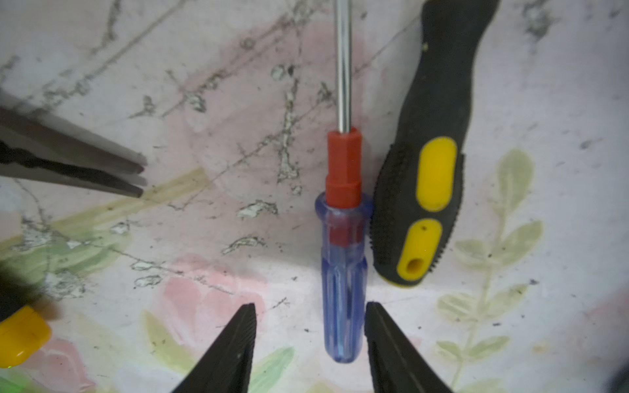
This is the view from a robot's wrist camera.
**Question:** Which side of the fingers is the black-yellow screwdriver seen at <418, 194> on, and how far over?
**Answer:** Right 31 mm

